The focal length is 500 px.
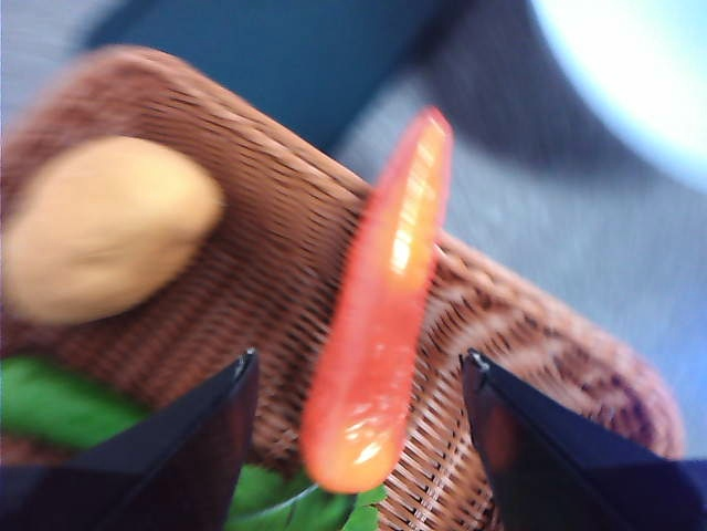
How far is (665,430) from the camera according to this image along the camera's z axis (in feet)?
0.628

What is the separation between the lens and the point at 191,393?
0.290 ft

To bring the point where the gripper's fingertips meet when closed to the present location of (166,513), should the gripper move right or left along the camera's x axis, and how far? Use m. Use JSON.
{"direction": "left", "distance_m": 0.020}

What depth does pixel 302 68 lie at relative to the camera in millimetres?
295

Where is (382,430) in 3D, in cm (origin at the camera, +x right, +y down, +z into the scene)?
(0.7, 5.8, 17.8)

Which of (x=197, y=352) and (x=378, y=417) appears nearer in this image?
(x=378, y=417)

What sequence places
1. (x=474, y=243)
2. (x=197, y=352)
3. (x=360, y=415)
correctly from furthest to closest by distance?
(x=474, y=243) → (x=197, y=352) → (x=360, y=415)

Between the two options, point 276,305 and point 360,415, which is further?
point 276,305

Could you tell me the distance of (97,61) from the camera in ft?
0.759

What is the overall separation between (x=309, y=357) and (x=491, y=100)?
0.584ft

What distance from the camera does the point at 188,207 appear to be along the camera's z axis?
0.219 metres

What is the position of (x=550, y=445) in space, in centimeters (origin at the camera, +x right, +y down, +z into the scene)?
(2.7, 2.6, 7.2)

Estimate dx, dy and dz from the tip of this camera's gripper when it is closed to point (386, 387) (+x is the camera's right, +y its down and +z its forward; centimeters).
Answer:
(0.9, 1.7, 4.8)

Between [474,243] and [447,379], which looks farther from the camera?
[474,243]

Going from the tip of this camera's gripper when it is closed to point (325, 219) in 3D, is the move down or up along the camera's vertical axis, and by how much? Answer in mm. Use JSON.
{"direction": "up", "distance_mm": 48}

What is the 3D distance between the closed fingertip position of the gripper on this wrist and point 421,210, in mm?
73

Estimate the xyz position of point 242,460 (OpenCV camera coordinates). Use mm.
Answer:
(-19, 31, 80)

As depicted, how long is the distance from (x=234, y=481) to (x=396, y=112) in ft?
0.826

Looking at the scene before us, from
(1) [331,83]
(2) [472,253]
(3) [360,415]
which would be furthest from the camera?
(1) [331,83]

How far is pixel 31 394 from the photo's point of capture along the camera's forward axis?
8.34 inches

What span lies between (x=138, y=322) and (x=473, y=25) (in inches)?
9.90

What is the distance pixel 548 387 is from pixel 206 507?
7.36 inches

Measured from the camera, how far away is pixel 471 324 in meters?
0.219

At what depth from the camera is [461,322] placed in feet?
0.728

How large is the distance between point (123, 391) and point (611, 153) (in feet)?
0.933

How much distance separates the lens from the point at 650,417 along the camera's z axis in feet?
0.633

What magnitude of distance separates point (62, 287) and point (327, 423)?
0.400 ft
